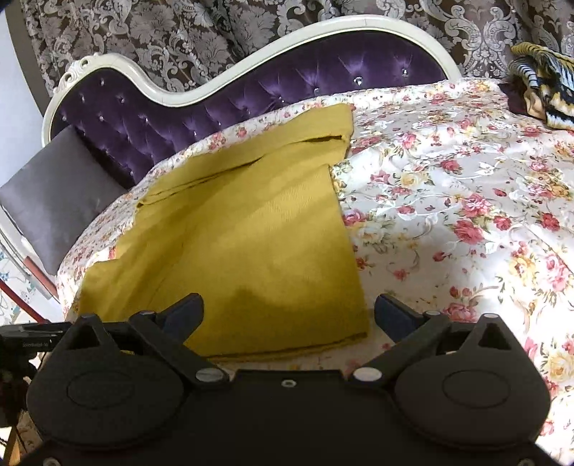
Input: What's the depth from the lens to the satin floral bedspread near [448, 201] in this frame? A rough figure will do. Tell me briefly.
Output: 8 in, roughly.
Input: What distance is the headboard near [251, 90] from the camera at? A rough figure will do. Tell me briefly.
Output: Close to 22 in.
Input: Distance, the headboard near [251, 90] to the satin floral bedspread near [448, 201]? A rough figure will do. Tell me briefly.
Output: Around 21 in.
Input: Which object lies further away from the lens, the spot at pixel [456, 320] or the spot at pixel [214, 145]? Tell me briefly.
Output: The spot at pixel [214, 145] is more distant.
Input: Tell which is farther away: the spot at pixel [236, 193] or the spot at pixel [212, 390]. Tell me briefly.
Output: The spot at pixel [236, 193].
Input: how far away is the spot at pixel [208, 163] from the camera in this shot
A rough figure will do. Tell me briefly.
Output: The spot at pixel [208, 163] sits about 19 in away.
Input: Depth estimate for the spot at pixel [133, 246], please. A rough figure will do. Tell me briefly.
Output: 13 in from the camera.
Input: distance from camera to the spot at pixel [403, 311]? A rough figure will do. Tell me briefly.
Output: 4 in or so.
